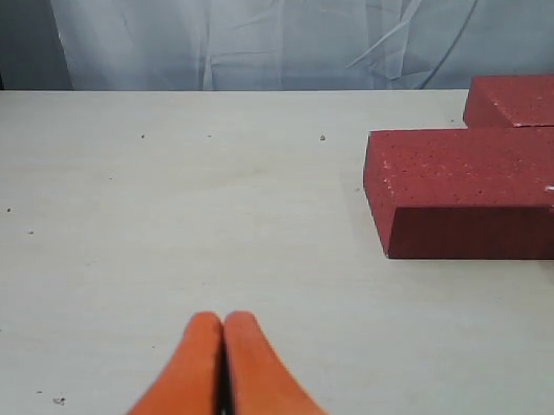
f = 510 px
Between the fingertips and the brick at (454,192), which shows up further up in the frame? the brick at (454,192)
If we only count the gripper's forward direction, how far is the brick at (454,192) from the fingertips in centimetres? 25.7
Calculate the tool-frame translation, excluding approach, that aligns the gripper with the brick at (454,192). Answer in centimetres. right 17.0, then down 4.4
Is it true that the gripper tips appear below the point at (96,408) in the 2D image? no
